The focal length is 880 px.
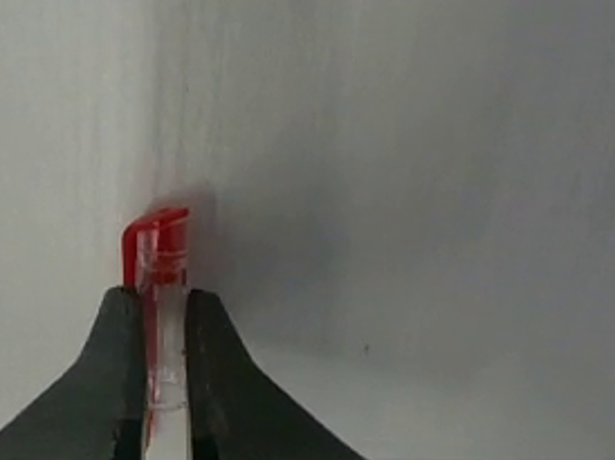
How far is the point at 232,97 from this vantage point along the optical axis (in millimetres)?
137

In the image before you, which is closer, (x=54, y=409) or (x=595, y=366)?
(x=54, y=409)

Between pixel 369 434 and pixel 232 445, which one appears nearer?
pixel 232 445

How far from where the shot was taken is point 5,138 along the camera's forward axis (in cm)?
14.8

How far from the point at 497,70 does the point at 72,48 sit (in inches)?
2.59

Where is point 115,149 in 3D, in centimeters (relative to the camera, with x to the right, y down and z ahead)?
(-3.2, -1.4, 14.4)

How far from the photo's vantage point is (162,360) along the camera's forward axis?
108 millimetres

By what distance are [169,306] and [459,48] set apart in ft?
0.191

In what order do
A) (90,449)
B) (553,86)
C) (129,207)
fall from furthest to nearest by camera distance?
(129,207) → (553,86) → (90,449)

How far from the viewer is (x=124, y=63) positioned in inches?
5.44

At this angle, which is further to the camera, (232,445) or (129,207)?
(129,207)

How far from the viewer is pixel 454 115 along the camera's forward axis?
0.132m

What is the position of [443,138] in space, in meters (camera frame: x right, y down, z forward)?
(0.020, -0.014, 0.133)

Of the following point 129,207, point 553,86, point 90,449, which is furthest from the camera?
point 129,207

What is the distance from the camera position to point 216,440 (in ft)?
0.277

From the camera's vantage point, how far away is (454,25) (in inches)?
4.99

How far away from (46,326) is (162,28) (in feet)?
0.205

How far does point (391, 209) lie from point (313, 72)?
2.4cm

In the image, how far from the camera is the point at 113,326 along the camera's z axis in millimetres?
121

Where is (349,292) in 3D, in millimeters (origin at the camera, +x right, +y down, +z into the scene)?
(6, 10, 146)

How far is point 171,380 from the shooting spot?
10.1 centimetres

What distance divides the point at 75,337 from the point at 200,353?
0.057 metres
